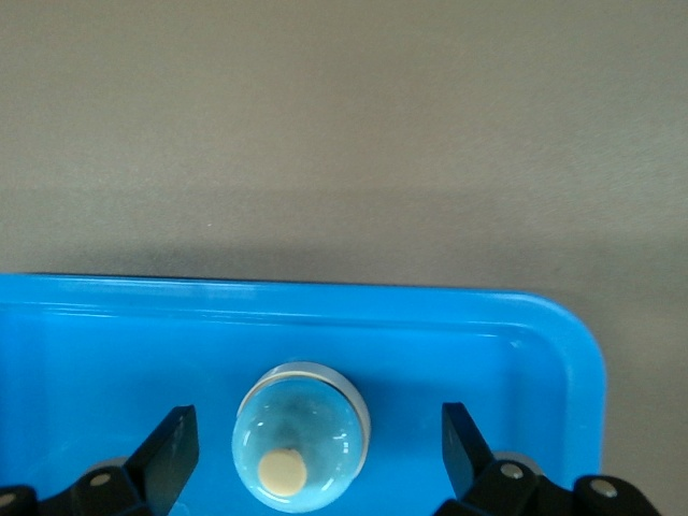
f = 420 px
Measure how far point column 59, row 251 and point column 511, row 70 are from each other. (Unit: centimeters) 24.4
What's the camera depth reading for point column 511, row 70, in centimeters? 18.4
Compute the depth of point column 499, row 90 in camera coordinates. (Unit: centimeters) 18.5
Between point column 619, row 329 and point column 259, row 170, what's the distance, in centimeters? 18.2
Range to point column 383, row 133, in centimeters? 19.3
What's the depth of point column 619, row 329 in this frame, in centimeters? 18.5
Give the depth of point column 381, row 46 relative to the camera. (Unit: centimeters) 19.1
